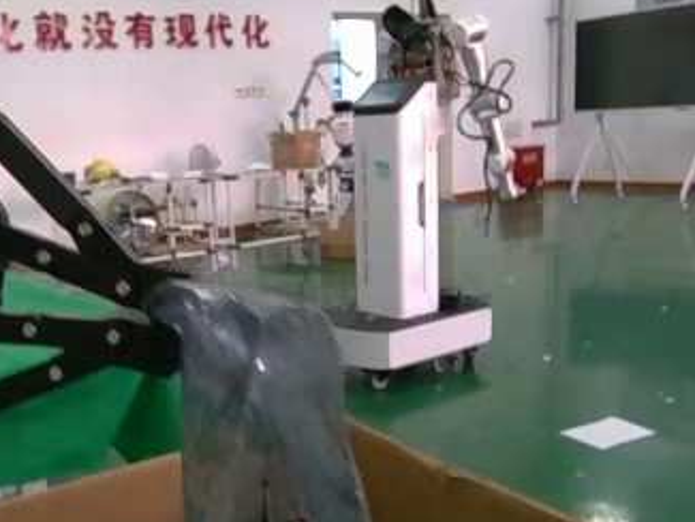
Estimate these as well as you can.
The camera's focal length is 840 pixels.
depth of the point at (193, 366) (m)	0.18
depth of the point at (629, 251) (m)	5.49
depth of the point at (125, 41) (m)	5.69
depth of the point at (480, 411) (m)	3.06
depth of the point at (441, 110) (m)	3.45
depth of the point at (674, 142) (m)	6.92
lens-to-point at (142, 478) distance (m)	0.55
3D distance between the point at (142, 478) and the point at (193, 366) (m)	0.41
